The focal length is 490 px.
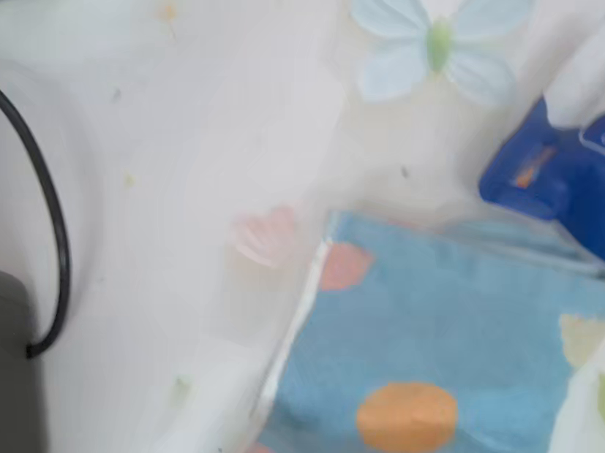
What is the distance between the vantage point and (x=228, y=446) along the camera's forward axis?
23.9 centimetres

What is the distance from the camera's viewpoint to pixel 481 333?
227 mm

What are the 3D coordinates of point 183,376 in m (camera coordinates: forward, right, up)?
(0.253, -0.063, -0.075)

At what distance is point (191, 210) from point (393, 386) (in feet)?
0.48

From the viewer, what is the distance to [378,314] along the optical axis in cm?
23.6

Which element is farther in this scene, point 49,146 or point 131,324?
point 49,146

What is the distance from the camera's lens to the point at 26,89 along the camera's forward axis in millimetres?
321

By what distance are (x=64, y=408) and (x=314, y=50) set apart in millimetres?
237

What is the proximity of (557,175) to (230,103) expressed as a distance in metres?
0.18

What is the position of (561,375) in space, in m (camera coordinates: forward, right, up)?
(0.227, 0.123, -0.067)

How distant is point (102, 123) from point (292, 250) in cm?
14.2

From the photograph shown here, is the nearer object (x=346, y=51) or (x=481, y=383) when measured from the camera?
(x=481, y=383)

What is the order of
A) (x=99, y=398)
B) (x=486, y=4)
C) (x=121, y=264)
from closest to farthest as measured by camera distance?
(x=99, y=398), (x=121, y=264), (x=486, y=4)

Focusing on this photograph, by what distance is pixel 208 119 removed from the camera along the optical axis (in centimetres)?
30.2

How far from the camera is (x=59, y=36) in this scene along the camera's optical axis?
333 mm

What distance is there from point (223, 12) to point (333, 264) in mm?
173

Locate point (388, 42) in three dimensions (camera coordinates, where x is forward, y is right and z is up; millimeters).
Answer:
(303, 51, 99)

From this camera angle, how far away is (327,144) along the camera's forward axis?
287mm

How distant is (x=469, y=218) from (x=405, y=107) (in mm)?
71

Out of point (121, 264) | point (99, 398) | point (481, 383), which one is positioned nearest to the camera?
point (481, 383)

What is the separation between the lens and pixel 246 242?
27.4cm

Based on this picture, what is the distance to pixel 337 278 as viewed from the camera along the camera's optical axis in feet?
0.81

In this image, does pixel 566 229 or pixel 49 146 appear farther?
pixel 49 146
